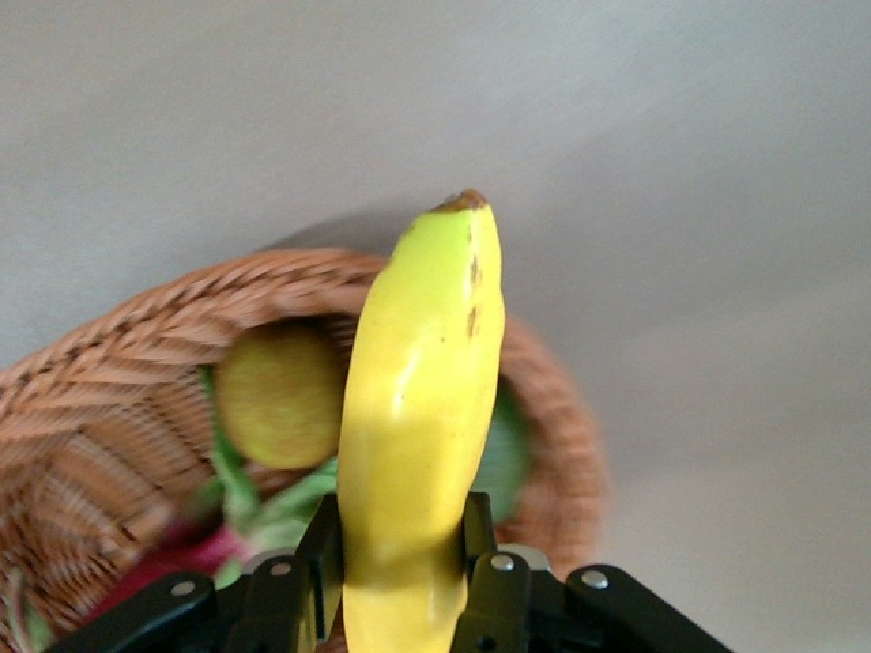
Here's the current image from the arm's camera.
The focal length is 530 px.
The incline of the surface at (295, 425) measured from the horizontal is 14 deg.
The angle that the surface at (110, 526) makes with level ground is 6 deg.
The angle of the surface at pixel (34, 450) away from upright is 28 deg.
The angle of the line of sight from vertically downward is 17 deg.
